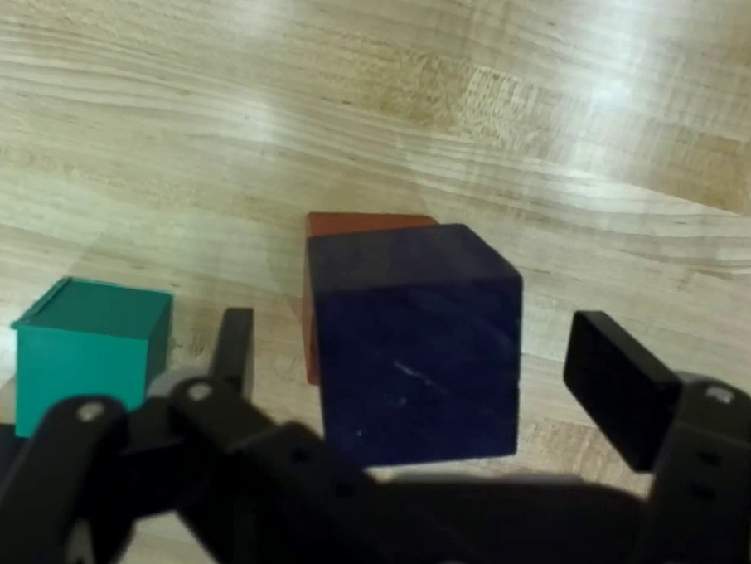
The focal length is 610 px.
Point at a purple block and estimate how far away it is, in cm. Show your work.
Position in the image: (417, 358)
Opposite edges: (314, 348), (520, 342)
Apparent size = √((520 − 314)² + (348 − 342)²) = 206 px
Physical size ≈ 4.9 cm
Distance from the camera = focal length × physical size / apparent size = 610 × 4.9 / 206 = 14.5 cm
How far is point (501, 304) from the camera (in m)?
0.143
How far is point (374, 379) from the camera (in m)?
0.146
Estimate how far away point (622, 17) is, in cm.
21.8
